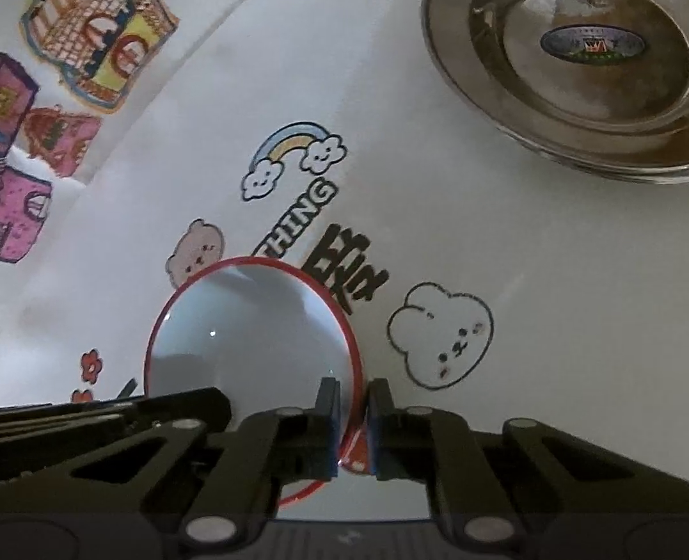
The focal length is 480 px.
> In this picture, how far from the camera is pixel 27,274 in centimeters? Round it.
~30 cm.
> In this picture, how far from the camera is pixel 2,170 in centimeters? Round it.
~24 cm.
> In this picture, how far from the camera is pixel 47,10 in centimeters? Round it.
~20 cm.
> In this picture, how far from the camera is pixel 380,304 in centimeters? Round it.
~19 cm.
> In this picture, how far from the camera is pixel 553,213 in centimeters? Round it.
~17 cm.
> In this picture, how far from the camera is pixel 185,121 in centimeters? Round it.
~27 cm.
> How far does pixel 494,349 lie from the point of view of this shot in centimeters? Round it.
~17 cm.
